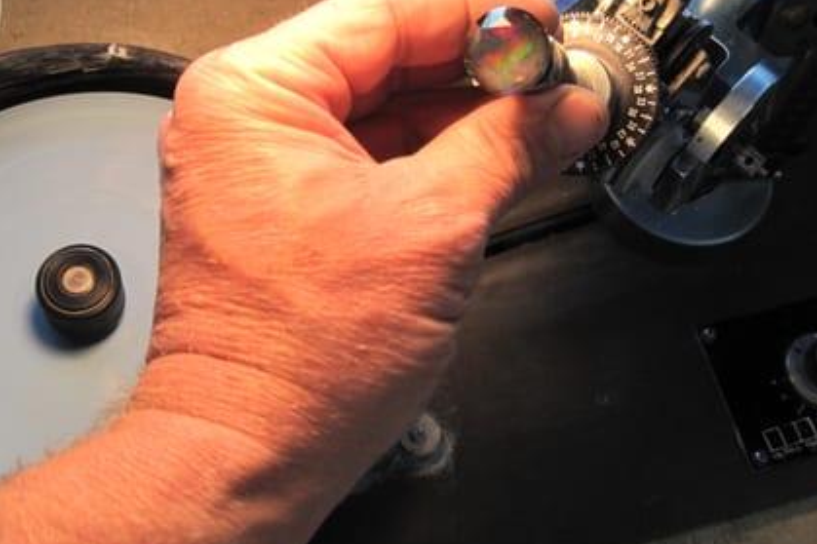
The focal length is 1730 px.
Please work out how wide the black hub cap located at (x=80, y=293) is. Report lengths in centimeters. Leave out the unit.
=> 4.4
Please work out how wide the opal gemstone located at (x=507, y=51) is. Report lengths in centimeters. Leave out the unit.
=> 2.8
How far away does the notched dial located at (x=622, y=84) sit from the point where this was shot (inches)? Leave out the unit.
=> 26.1
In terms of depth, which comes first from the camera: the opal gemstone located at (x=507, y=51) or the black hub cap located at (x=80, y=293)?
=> opal gemstone
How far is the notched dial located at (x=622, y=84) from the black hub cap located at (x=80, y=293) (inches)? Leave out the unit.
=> 10.2
